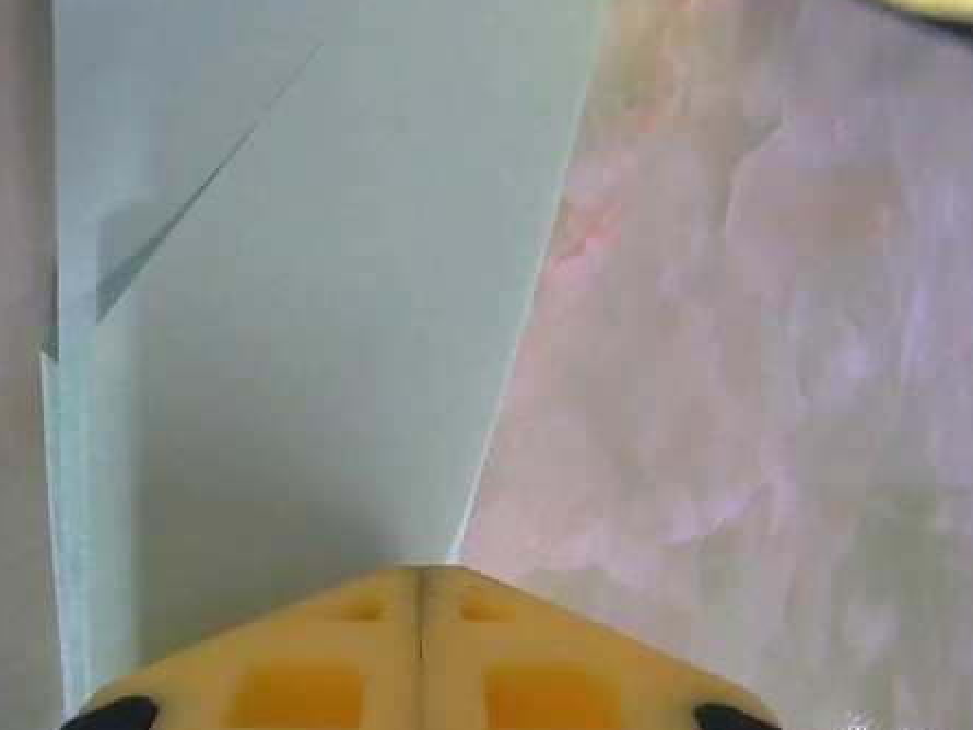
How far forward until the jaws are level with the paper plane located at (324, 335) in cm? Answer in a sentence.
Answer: The approach depth from the fingertips to the paper plane located at (324, 335) is about 0.7 cm.
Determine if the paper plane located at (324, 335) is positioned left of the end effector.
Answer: yes
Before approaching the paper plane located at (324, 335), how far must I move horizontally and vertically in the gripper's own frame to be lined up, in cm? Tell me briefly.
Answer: Shift 1.0 cm to the left and 2.5 cm up.
